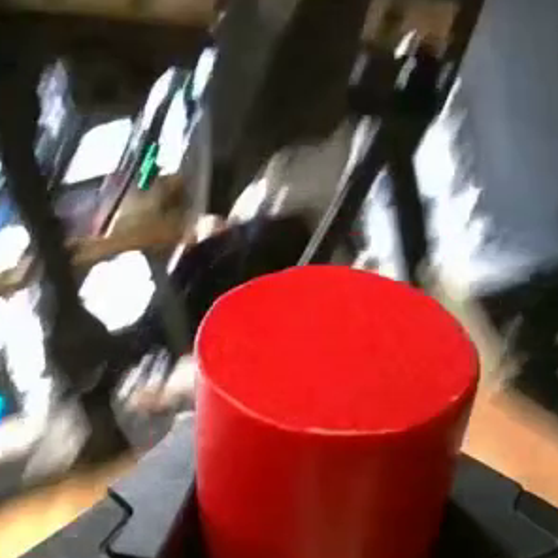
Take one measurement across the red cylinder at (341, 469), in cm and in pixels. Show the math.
Actual span ~ 2.7 cm
Opposite edges: (196, 469), (451, 469)
Span in the image = 451 - 196 = 255 px
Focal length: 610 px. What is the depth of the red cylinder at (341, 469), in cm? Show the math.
Depth = focal length * actual span / span in the image = 610 * 2.7 / 255 = 6.5 cm
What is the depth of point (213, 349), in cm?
6.5
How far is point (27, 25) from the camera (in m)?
0.148
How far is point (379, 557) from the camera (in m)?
0.067
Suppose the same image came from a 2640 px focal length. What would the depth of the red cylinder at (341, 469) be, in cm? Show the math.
Depth = focal length * actual span / span in the image = 2640 * 2.7 / 255 = 28.0 cm
